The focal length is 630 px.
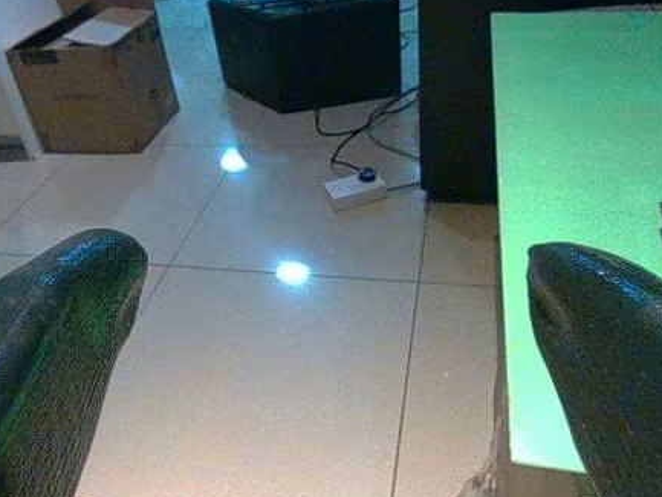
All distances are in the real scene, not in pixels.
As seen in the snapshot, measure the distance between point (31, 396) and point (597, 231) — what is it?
42.2cm

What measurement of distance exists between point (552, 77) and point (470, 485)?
53.5 cm

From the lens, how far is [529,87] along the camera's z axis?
0.591m

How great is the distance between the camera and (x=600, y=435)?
0.277 ft

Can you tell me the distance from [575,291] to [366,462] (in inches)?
32.92

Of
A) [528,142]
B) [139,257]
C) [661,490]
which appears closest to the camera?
[661,490]

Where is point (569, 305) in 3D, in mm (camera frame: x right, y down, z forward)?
(34, 8, 92)

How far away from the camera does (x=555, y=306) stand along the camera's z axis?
96 millimetres

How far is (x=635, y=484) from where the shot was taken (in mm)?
78

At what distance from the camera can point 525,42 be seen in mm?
670

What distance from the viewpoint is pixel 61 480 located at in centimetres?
7.3

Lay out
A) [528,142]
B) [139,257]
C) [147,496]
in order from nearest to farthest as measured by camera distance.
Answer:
[139,257] < [528,142] < [147,496]

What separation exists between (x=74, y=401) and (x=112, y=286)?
0.063 ft

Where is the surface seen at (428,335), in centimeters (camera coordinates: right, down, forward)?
(15.6, 14.0, 102.1)

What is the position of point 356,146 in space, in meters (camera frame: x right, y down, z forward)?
(0.062, -0.241, 1.468)

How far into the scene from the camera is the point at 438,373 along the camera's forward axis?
970 millimetres

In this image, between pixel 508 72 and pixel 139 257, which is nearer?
pixel 139 257

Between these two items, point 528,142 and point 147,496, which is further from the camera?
point 147,496

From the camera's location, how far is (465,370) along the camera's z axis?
970 millimetres

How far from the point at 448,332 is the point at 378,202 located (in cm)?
36.2

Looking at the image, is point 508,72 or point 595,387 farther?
point 508,72

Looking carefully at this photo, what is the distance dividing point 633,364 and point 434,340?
0.957m

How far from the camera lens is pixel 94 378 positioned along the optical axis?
0.270 ft
